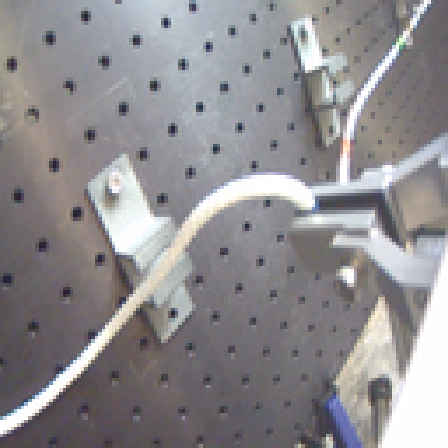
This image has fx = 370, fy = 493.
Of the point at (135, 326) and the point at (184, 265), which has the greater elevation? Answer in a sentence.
The point at (184, 265) is higher.
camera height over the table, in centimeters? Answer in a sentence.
The camera is at 20.9 centimetres.
